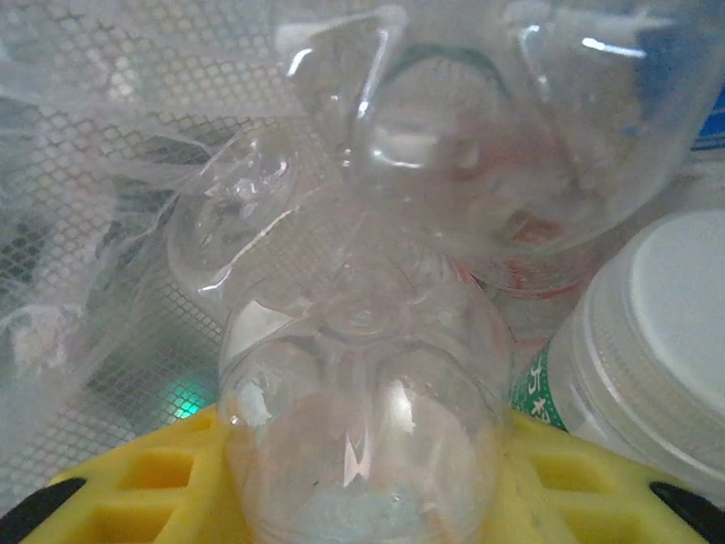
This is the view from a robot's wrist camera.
Query: How far is the point at <568, 460> from me, looking through this camera?
Result: About 0.068 m.
Query: Let me check the distance from the point at <562, 440> to the point at <528, 512>.
Result: About 0.019 m.
Query: depth from camera for the point at <528, 512>
Result: About 0.056 m.
Query: Please estimate how far the point at <534, 441> lies from the point at <201, 445>.
Result: About 0.053 m.
